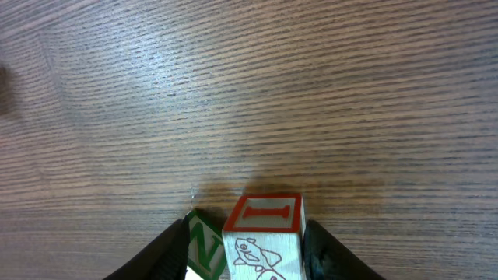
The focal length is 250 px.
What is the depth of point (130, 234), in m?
0.150
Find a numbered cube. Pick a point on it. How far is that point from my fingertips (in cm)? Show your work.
Where the fingertips would meet: pixel (246, 231), depth ≈ 9.5 cm
Numbered cube: pixel (263, 229), depth ≈ 9.3 cm
Ahead = object depth − fingertip depth = 9.3 − 9.5 = -0.2 cm
Right of the fingertips ≈ 0.6 cm
Down from the fingertips ≈ -0.2 cm
Total distance = √(ahead² + right² + down²) = √((-0.2)² + 0.6² + (-0.2)²) = 0.7 cm
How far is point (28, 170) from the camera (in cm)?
15.7
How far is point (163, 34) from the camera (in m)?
0.112
